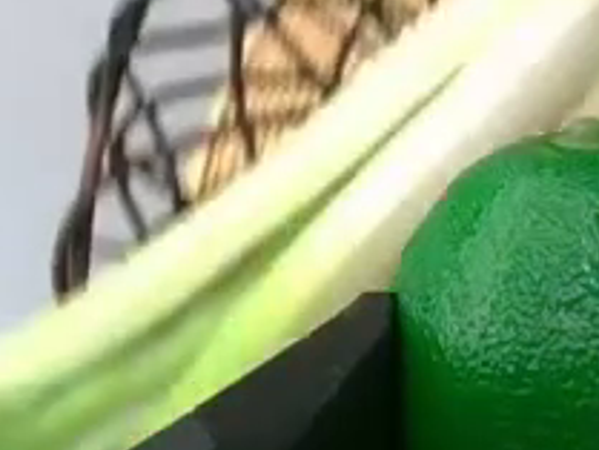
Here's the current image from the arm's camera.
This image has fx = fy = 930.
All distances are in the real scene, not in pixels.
### What distance is there between point column 374, row 359 and point column 477, row 414?
The Euclidean distance from point column 374, row 359 to point column 477, row 414 measures 0.011 m.

### How far away from the viewer does point column 207, row 144 sit?
From the look of it, point column 207, row 144 is 0.257 m from the camera.

### Guess how far point column 442, row 405 is from the lens.
From the look of it, point column 442, row 405 is 0.093 m from the camera.

### Is the separation between point column 374, row 359 and the camera under 0.057 m? Answer yes or no.
no

### Tell which is farther away: point column 227, row 362 or point column 331, row 118.
Between point column 331, row 118 and point column 227, row 362, the one that lies farther from the camera is point column 331, row 118.

### From point column 207, row 144, how far is point column 227, row 362?
distance from point column 207, row 144 to point column 227, row 362 is roughly 0.081 m

### How far is point column 477, row 414 from me, looking through this camera?
The distance between the lens and point column 477, row 414 is 0.090 m.

### How far is point column 288, row 431 from point column 442, row 405?
The 3D distance between point column 288, row 431 and point column 442, row 405 comes to 0.023 m.

